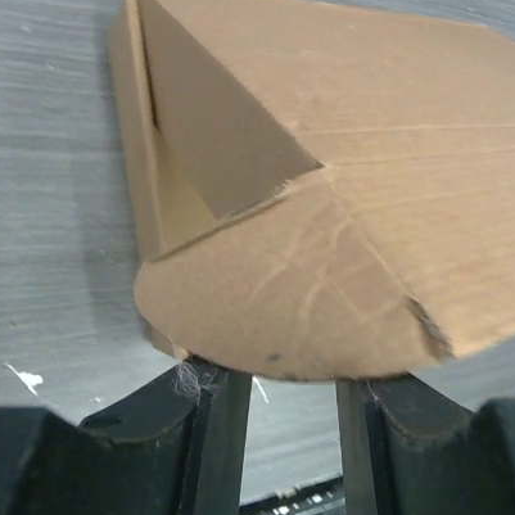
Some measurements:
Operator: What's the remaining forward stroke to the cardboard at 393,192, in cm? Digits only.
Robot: 2.1
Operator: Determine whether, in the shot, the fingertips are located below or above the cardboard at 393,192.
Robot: below
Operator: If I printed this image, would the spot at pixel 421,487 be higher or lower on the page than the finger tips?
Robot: lower
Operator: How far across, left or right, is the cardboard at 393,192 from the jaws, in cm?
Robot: 2.9 to the right
